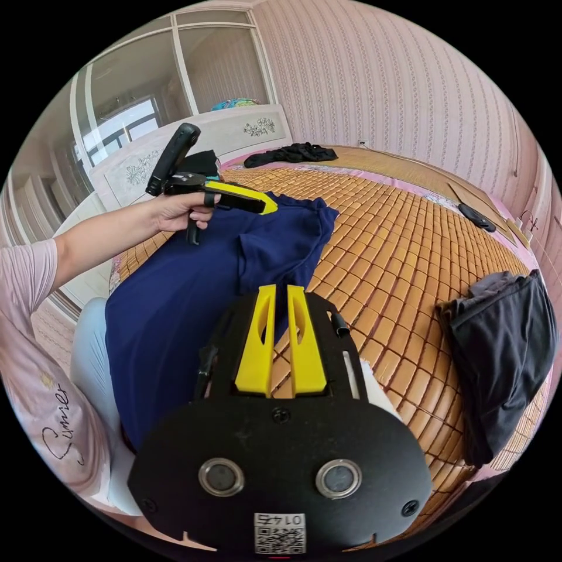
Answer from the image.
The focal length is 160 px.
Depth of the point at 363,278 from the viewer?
233 millimeters
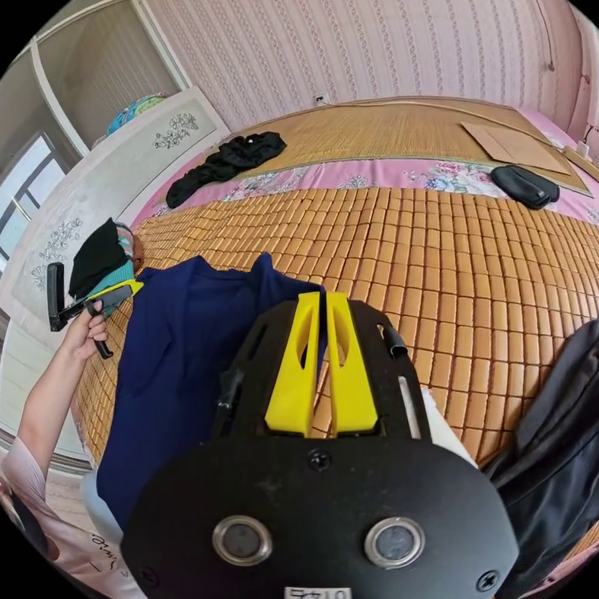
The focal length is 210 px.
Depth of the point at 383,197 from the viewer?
369 millimeters
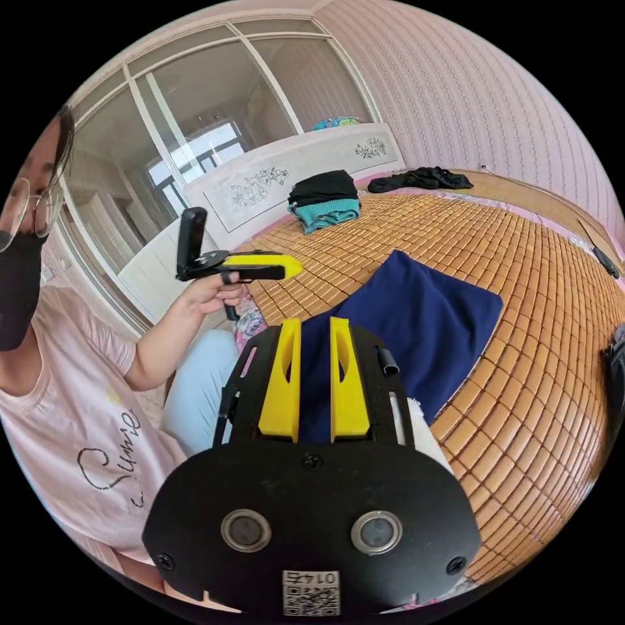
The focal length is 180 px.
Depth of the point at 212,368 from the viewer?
380 millimeters
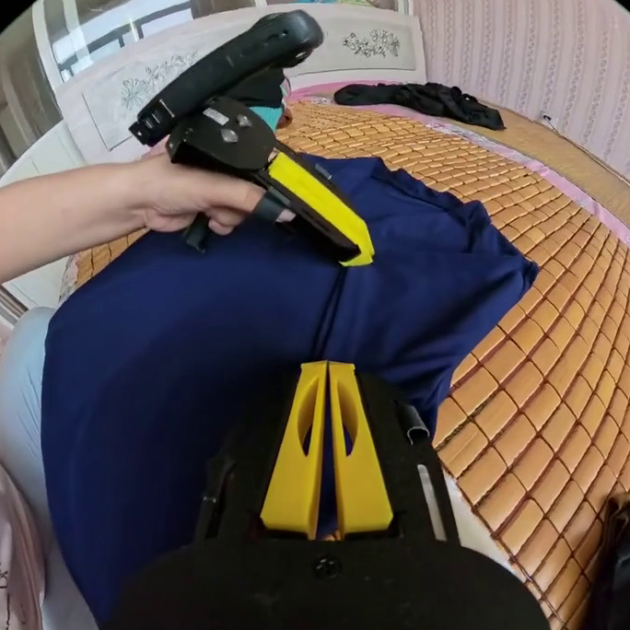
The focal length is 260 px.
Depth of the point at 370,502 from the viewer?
53 millimeters
